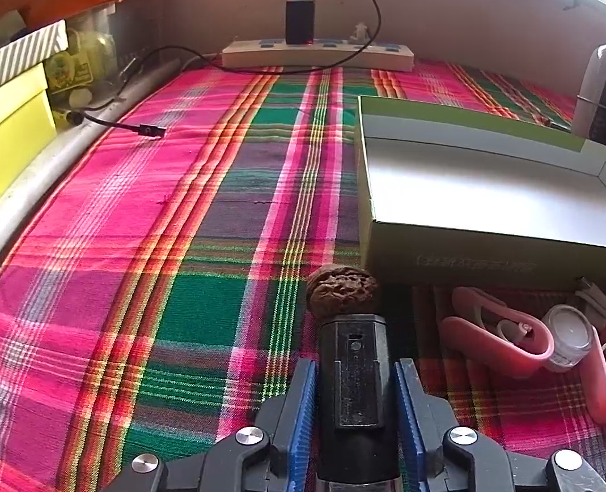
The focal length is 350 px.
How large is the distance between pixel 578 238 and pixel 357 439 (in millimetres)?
200

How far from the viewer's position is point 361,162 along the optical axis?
181 millimetres

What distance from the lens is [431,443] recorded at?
0.067 m

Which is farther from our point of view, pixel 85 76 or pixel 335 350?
pixel 85 76

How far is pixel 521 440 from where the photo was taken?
0.324 ft

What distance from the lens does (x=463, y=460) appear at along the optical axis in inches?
2.45

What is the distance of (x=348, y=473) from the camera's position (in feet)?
0.279

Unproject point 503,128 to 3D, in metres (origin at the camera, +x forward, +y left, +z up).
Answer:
(0.232, -0.154, 0.098)

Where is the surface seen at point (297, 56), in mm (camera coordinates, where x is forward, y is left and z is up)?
(415, 15, 251)

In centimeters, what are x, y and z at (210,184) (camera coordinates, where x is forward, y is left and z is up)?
(22.0, 6.0, 4.0)

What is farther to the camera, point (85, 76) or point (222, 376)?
point (85, 76)

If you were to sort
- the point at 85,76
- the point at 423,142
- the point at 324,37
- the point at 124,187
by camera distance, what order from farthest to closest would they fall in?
1. the point at 324,37
2. the point at 85,76
3. the point at 423,142
4. the point at 124,187

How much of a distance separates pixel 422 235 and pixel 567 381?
0.096m

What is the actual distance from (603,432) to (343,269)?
13.9 centimetres

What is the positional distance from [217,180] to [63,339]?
0.442 ft

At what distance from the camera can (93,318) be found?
148 mm

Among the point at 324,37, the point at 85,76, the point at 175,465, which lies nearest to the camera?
the point at 175,465

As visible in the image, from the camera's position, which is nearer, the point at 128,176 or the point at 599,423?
the point at 599,423

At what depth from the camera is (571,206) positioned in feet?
0.666

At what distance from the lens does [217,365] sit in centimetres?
13.1

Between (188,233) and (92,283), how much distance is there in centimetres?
6.1

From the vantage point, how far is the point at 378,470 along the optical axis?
3.36 inches
